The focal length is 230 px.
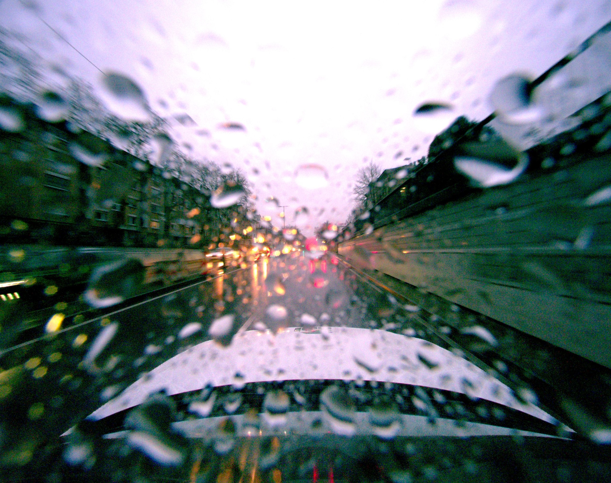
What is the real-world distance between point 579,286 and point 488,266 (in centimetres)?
132

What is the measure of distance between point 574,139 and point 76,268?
36.1 ft

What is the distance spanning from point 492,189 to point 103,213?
3992 centimetres

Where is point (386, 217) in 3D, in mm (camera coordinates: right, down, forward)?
(2914, -852, 8746)

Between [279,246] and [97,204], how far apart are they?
934 inches

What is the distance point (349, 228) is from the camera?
1969cm

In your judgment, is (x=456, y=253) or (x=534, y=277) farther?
(x=456, y=253)

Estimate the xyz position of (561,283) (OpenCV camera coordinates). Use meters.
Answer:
(2.97, 0.50, 2.70)

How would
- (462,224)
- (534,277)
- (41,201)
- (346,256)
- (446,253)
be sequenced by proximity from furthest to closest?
(41,201), (346,256), (446,253), (462,224), (534,277)

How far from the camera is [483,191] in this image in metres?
3.85

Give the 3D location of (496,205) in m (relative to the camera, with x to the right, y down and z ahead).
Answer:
(2.92, -0.53, 3.58)

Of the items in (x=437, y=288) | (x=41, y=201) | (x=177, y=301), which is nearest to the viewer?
(x=437, y=288)

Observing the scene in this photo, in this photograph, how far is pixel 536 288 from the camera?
9.84 ft

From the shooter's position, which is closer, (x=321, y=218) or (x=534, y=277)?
(x=534, y=277)

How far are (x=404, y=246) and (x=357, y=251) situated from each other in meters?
8.13

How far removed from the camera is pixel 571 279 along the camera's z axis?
260 centimetres

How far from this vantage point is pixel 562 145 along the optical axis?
100 inches

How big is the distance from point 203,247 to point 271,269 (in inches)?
576

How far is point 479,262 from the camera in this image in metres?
4.03

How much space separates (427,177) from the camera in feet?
20.1

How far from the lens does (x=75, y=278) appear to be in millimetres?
6810

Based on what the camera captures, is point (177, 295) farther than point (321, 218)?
No

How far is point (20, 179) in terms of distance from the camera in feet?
74.3
